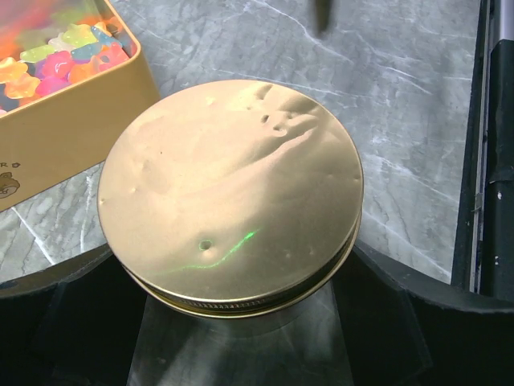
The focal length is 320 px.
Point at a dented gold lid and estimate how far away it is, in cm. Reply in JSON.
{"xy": [229, 185], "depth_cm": 9.2}
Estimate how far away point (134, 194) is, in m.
0.092
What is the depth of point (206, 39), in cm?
23.4
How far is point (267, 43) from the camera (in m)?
0.230
